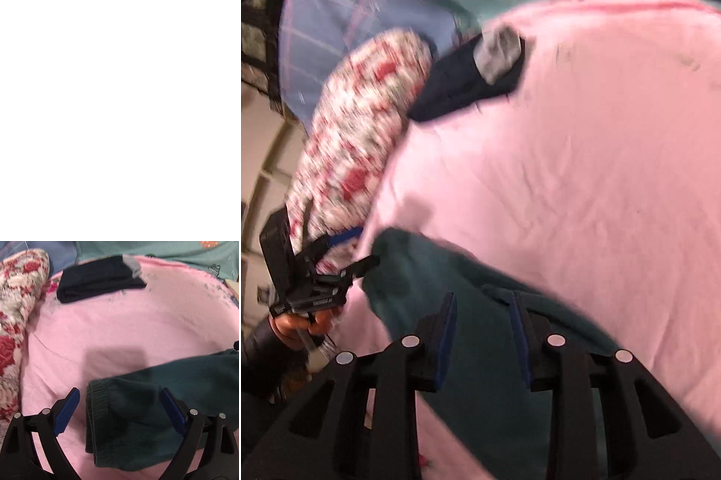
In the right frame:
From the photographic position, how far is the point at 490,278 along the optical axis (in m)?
0.200

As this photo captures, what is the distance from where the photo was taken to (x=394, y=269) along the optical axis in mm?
286

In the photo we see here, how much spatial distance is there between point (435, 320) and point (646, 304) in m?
0.135

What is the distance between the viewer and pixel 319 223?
0.380 metres

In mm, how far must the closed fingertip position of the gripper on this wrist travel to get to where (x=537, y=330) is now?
49

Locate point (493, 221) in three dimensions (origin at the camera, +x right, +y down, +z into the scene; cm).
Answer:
(1.3, -1.9, 22.7)

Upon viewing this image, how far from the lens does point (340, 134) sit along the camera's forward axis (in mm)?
387

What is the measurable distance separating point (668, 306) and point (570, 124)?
18.7 cm

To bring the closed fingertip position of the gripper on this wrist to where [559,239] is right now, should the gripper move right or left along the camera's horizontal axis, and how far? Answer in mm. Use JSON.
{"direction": "right", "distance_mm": 61}

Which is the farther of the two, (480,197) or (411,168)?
(411,168)

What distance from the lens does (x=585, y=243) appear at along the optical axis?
0.162m

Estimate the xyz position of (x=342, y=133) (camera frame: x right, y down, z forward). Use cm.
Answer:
(-29.9, -23.0, 38.4)

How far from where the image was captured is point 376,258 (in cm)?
28.7

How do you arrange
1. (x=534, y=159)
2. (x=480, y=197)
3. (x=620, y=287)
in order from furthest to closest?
1. (x=480, y=197)
2. (x=534, y=159)
3. (x=620, y=287)

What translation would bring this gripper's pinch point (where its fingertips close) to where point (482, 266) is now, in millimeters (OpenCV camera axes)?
(-2, -12, 84)

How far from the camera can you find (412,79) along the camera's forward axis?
1.327 ft

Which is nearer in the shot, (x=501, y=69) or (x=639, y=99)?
(x=639, y=99)

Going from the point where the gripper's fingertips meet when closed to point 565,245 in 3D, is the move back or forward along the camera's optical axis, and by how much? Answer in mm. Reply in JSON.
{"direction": "forward", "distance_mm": 43}

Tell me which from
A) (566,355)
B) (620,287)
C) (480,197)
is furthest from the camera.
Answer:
(480,197)

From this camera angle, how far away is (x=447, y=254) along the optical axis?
0.790 ft

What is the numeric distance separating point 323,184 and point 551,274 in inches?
18.65

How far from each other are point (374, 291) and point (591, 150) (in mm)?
322

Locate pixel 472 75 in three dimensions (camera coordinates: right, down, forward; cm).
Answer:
(-1.2, -21.8, 24.4)

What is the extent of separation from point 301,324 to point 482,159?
0.307 metres

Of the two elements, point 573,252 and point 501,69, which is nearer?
point 573,252

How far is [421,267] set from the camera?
0.256 meters

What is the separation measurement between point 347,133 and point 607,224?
493mm
